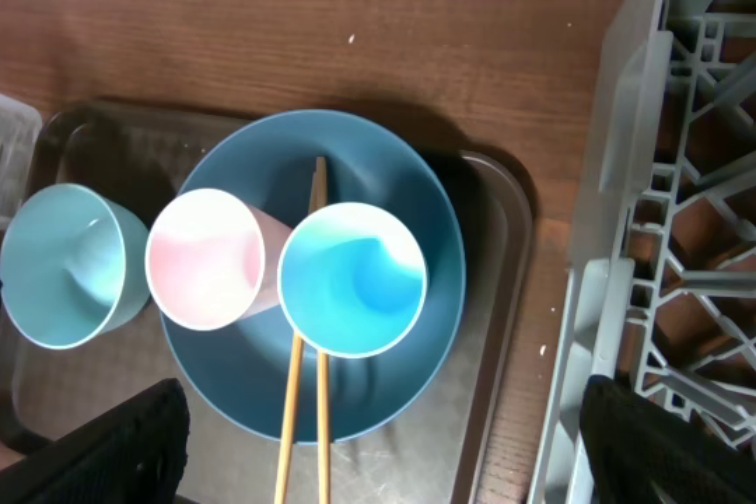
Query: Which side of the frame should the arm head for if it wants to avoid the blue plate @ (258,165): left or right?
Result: right
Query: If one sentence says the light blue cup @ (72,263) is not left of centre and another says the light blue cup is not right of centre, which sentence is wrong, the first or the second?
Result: the first
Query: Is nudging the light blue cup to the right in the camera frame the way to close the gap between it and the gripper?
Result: yes
